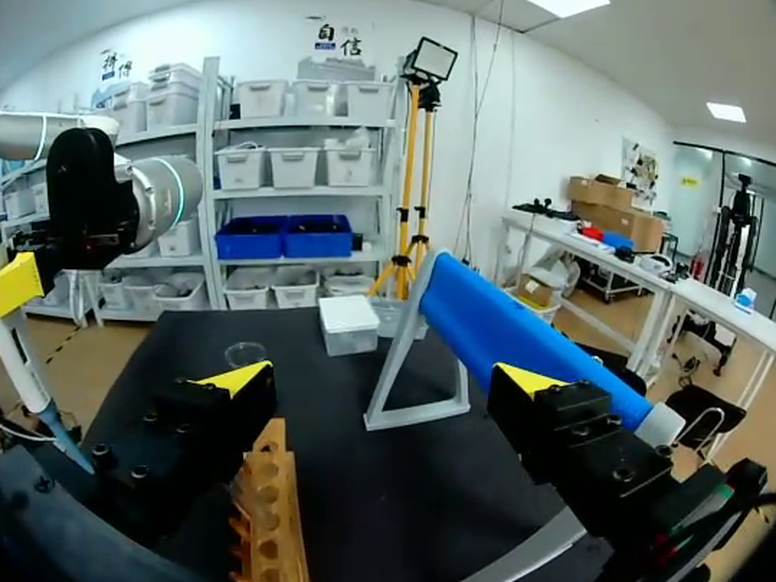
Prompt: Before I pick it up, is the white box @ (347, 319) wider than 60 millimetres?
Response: Yep

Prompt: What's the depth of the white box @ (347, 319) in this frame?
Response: 579 millimetres

